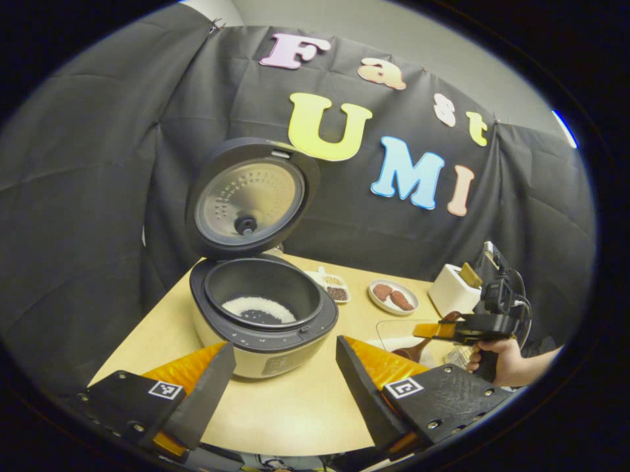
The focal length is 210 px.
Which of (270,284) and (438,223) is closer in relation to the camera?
(270,284)

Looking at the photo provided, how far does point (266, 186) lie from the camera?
35.2cm

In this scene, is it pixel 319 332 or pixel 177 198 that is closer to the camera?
pixel 319 332

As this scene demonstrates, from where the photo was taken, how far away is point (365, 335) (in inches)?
20.00

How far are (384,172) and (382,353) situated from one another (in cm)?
87.9

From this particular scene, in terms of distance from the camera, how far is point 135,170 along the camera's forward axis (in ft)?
1.730

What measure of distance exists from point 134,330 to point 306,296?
15.45 inches

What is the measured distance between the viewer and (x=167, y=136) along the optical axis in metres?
0.597

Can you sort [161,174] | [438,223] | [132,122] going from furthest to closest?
[438,223]
[161,174]
[132,122]

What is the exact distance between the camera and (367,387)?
0.242 ft

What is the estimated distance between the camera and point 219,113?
630 millimetres

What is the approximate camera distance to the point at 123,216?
1.730 feet

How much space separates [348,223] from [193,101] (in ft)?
2.949

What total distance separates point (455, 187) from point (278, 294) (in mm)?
1068

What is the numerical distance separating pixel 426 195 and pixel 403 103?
0.523 metres

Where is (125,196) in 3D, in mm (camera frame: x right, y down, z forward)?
(-680, -173, 513)

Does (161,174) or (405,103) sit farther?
(405,103)

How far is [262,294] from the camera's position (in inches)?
17.79

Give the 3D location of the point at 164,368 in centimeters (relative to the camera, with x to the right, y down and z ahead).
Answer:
(-8.1, 8.6, 7.1)

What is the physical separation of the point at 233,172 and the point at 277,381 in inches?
16.80

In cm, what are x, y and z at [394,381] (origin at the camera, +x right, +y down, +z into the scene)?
(4.4, 8.1, 7.5)

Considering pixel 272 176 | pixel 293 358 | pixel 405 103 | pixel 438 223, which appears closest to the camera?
pixel 293 358

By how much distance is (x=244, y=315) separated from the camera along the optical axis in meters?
0.386
